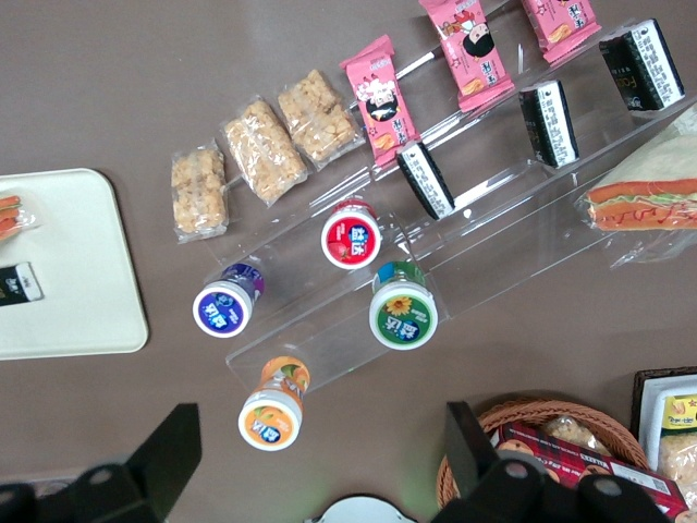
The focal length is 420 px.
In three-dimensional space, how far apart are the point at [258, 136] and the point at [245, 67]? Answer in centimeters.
9
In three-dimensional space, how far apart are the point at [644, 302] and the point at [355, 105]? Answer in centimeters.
46
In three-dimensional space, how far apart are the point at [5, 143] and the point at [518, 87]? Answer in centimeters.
65
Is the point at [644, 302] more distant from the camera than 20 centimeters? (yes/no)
yes
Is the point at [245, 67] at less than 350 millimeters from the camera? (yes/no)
no
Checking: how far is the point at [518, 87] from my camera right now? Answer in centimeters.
49
